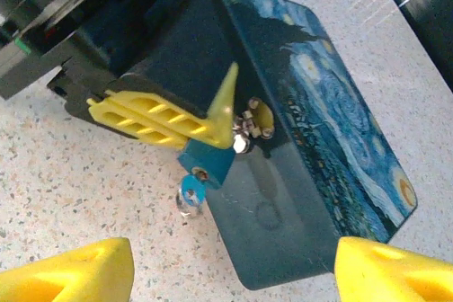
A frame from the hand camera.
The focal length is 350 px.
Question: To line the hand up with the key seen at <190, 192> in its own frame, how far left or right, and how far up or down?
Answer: 19 mm left / 25 mm down

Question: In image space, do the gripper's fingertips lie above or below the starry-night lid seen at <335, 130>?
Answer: below

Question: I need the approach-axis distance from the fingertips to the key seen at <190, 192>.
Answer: 60 mm

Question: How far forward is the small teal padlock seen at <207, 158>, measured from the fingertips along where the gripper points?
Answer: 72 mm

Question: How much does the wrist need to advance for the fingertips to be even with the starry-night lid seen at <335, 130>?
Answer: 122 mm

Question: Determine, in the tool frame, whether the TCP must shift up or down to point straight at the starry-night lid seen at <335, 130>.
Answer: down

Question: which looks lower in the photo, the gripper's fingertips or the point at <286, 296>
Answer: the point at <286, 296>

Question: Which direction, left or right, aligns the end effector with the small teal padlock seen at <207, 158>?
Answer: left

